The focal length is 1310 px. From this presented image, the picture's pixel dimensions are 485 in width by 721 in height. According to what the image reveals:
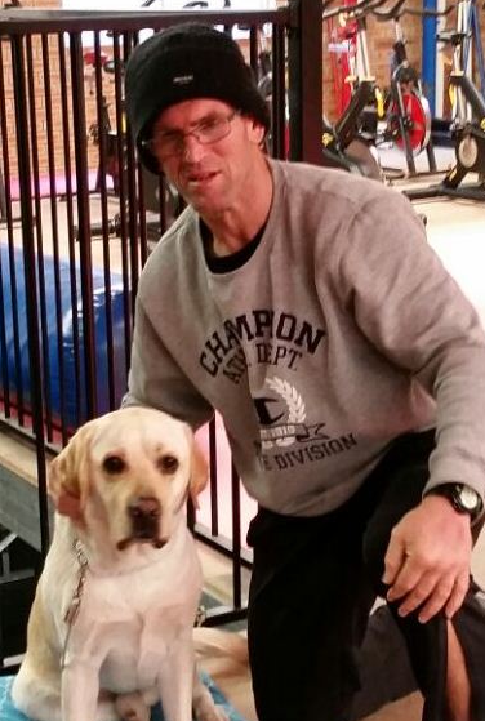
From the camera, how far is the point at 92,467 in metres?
2.02

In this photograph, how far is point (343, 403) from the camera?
2.05m

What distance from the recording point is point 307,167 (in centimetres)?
215

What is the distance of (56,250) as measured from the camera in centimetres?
376

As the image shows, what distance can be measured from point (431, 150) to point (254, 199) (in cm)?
883

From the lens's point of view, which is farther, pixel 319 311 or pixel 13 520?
pixel 13 520

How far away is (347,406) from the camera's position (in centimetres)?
206

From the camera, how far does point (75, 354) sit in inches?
145

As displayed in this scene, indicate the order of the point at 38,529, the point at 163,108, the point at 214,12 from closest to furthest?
the point at 163,108 → the point at 214,12 → the point at 38,529

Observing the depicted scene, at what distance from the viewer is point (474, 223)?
870 centimetres

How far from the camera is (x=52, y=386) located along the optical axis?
437 cm

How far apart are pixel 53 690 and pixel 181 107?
112cm

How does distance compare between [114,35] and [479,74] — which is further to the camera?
[479,74]

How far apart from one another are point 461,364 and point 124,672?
33.4 inches

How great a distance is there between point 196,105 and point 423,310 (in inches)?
17.8

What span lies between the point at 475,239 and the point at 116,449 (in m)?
6.44

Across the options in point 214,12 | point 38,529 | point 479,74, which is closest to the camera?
point 214,12

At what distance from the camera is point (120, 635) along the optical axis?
218 centimetres

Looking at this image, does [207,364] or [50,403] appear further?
[50,403]

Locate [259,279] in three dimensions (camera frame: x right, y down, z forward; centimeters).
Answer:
(3, -13, 206)

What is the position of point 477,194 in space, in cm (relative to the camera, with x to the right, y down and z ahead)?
(170, -120, 940)

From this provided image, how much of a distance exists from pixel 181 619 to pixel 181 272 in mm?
583

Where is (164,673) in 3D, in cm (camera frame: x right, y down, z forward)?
(-13, 54, 225)
